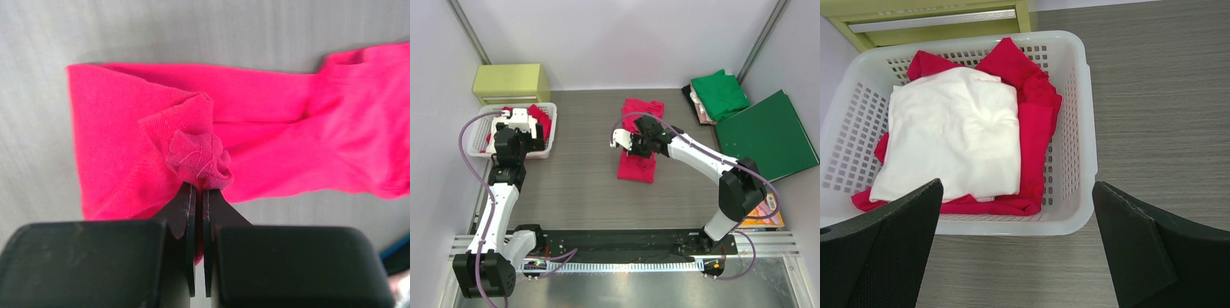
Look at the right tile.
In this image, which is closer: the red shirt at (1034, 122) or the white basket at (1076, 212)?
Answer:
white basket
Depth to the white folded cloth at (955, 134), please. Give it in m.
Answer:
0.343
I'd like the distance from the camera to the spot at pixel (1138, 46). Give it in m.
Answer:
0.439
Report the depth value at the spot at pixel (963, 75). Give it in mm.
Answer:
356
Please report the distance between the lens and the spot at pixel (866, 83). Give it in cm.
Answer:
38.7
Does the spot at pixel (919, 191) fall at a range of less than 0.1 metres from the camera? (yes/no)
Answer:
No
